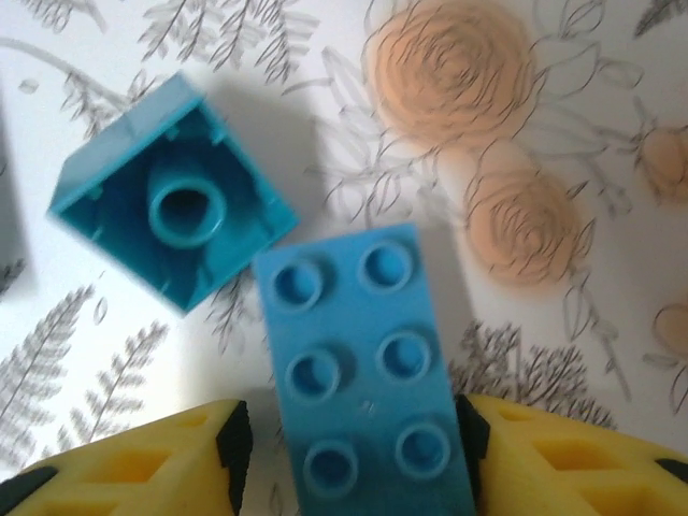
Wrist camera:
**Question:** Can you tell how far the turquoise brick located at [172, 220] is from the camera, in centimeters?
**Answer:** 8.4 cm

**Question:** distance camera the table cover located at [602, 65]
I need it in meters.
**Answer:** 0.100 m

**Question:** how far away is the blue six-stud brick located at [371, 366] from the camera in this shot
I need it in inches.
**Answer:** 3.0 in

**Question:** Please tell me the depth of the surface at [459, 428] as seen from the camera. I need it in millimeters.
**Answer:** 92 mm

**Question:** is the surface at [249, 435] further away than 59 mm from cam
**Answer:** Yep

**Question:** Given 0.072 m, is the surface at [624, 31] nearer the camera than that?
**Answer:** Nope

